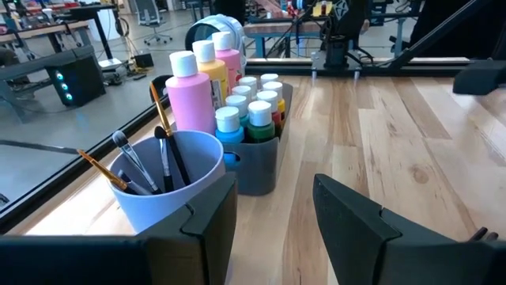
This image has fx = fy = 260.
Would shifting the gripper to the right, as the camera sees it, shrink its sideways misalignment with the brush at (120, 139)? No.
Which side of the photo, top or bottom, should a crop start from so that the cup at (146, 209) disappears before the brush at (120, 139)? Bottom.
